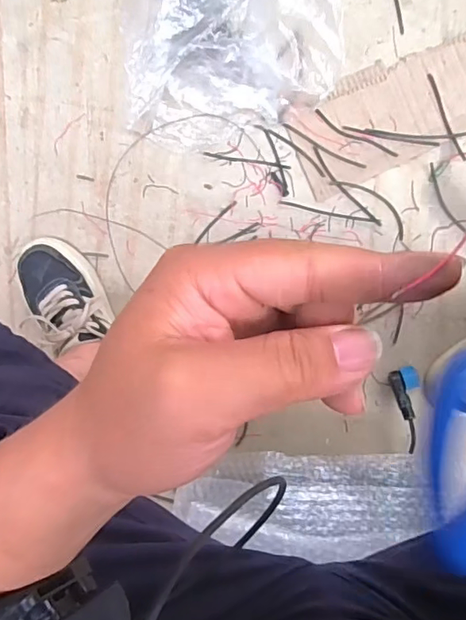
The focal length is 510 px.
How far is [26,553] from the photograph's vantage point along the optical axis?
0.181 meters

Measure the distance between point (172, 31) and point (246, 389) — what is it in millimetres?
580

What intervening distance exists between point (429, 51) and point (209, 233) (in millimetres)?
386

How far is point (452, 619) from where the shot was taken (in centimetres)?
36.1

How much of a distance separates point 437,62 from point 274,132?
236mm

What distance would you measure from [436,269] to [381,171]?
1.982ft

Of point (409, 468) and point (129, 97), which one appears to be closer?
point (409, 468)

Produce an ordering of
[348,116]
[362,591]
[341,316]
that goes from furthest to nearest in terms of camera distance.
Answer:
1. [348,116]
2. [362,591]
3. [341,316]

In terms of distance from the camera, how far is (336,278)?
0.503 feet

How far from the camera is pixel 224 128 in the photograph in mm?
709

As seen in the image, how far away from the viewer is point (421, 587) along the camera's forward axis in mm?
395

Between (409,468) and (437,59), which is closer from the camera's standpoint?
(409,468)

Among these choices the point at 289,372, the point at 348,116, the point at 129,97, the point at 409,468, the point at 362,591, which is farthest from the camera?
the point at 348,116

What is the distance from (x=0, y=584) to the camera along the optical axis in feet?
0.607

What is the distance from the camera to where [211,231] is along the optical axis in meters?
0.722

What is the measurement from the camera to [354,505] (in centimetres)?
54.6

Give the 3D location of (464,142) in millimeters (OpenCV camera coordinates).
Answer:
(315, -229, 690)

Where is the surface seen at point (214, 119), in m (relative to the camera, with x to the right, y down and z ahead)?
(-0.025, -0.268, 0.712)

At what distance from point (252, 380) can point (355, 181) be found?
2.036 feet

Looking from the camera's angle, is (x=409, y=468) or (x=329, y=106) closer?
(x=409, y=468)

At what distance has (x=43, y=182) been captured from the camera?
0.740 metres

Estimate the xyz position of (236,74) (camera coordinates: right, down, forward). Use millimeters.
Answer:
(5, -313, 672)

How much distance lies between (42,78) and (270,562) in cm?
69.0
